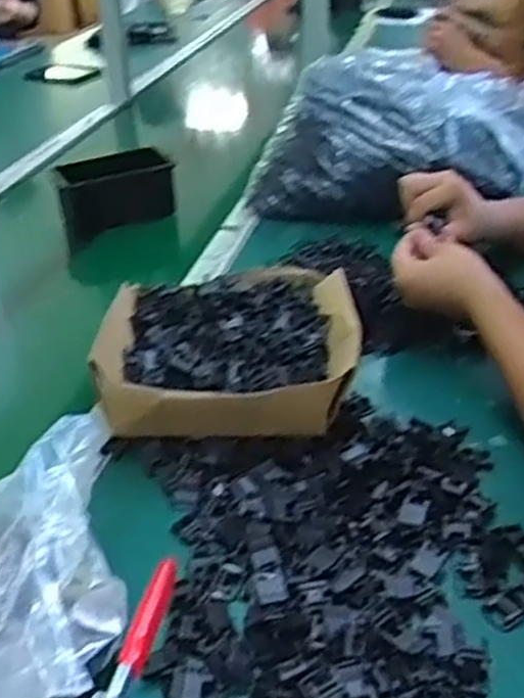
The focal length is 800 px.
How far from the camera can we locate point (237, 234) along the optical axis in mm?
1101

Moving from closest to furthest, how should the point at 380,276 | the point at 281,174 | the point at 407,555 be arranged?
1. the point at 407,555
2. the point at 380,276
3. the point at 281,174

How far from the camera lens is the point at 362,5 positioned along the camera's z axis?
2.54m

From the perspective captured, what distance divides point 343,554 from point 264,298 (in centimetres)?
29.2

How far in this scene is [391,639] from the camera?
20.86 inches

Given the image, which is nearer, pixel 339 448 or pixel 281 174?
pixel 339 448

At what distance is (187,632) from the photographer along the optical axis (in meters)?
0.55

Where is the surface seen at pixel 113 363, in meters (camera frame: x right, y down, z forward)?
(-0.136, 0.013, 0.727)

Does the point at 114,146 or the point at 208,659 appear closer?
the point at 208,659

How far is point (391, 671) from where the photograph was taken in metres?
0.52

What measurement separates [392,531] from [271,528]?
0.09 m

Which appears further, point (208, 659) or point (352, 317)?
point (352, 317)

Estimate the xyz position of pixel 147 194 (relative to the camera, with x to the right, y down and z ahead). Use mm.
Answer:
(-167, -225, 1159)

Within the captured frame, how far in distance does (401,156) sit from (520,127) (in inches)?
5.92

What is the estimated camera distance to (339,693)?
0.50 metres

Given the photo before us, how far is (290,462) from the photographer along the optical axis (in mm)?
679

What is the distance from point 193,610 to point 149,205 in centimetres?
73.6

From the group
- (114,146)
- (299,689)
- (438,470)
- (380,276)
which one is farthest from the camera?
(114,146)

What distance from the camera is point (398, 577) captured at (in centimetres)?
57.9

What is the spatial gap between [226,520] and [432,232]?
0.43 metres

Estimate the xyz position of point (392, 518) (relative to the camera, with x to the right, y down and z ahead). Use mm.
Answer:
(101, 132, 622)

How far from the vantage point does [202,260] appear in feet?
3.39

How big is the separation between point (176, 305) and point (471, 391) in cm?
31.0
